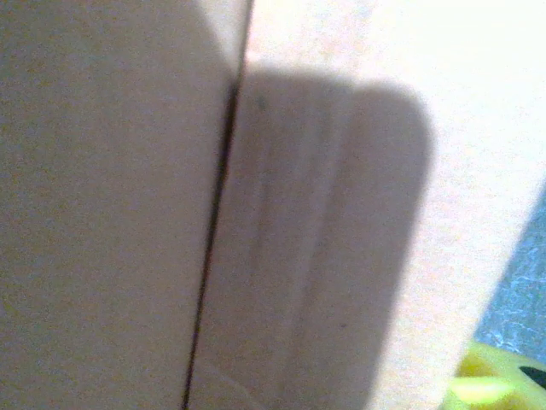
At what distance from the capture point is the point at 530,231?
7.72 inches

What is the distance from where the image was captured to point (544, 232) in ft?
0.62

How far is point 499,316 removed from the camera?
7.57 inches

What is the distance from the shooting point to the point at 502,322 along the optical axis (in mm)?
190

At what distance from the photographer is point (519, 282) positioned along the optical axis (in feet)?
0.62

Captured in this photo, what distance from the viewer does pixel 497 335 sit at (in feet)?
0.62
